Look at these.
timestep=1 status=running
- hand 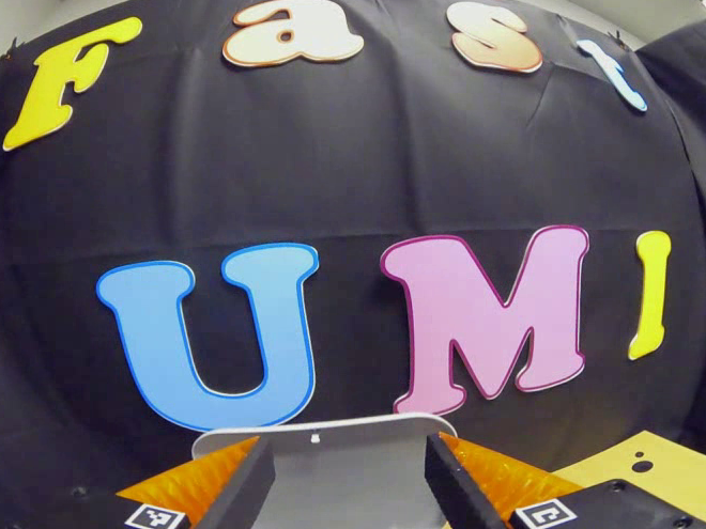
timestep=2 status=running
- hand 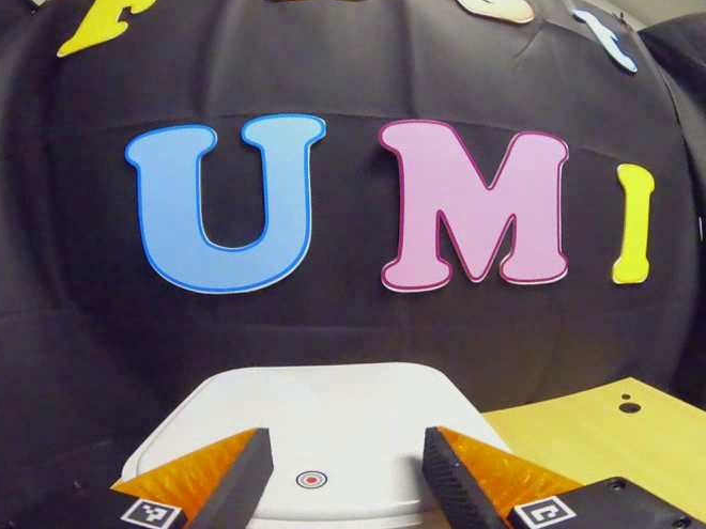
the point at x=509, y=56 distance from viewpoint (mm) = 495
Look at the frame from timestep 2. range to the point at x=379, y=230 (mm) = 537
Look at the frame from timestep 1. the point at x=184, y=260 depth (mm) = 429
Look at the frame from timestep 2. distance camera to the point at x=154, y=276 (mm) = 508
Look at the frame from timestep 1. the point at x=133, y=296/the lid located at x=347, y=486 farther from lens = point at x=133, y=296
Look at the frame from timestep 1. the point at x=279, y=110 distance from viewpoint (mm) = 448
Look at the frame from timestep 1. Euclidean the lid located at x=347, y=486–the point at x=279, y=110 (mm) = 521
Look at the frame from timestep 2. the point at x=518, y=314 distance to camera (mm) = 582
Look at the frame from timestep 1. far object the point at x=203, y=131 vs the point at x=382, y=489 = point at x=203, y=131
